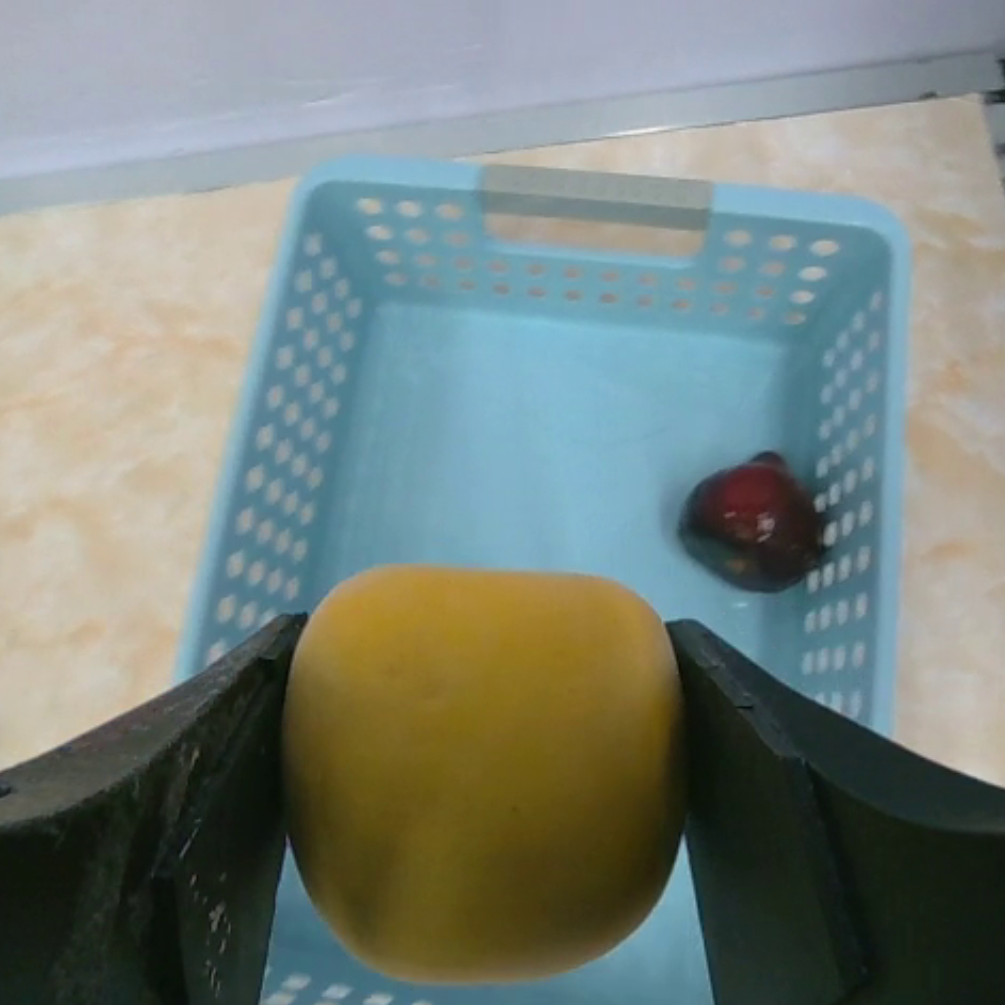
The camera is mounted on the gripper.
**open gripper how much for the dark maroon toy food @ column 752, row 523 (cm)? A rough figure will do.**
4cm.

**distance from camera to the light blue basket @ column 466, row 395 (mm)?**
356mm.

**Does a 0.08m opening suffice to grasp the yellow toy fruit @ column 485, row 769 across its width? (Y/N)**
Y.

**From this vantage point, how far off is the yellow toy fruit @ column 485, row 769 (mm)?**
101mm.

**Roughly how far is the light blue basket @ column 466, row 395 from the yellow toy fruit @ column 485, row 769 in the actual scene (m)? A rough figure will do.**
0.27m.

